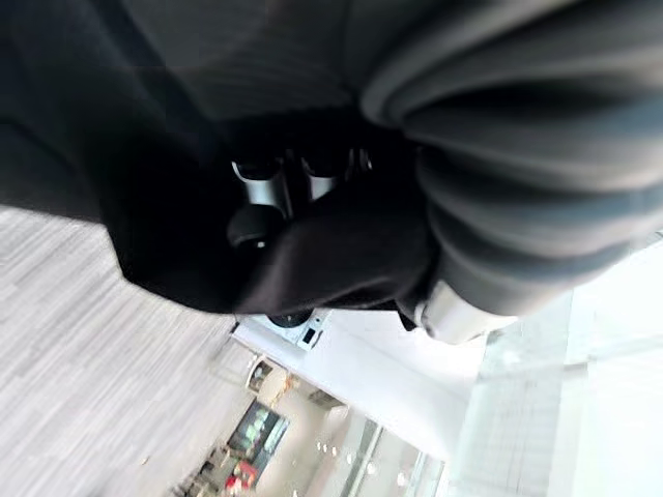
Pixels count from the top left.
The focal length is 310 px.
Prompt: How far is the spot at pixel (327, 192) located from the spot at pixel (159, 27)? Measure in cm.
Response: 5.4 cm

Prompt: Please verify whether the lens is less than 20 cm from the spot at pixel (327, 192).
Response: yes

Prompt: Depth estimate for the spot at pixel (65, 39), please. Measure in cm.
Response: 6.6 cm

